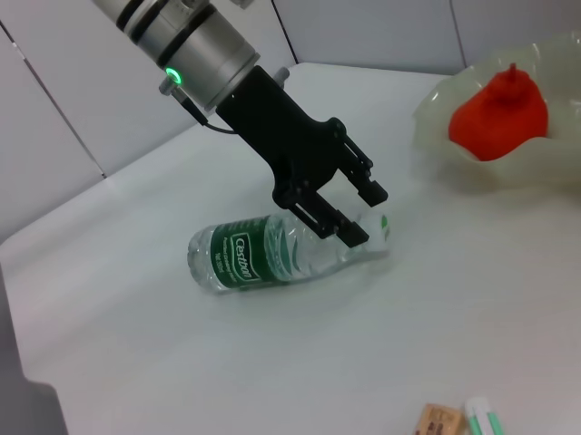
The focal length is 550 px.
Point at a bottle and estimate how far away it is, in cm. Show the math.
Position in the image: (273, 258)
Endpoints: (187, 261), (388, 234)
Size in pixels = sqrt((388 - 187)^2 + (261 - 234)^2) = 203 px
Actual size ≈ 17.8 cm
Distance = focal length * actual size / size in pixels = 550 * 17.8 / 203 = 48.2 cm
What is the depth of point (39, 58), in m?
0.805
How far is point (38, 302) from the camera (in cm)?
63.9
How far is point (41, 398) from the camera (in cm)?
49.2
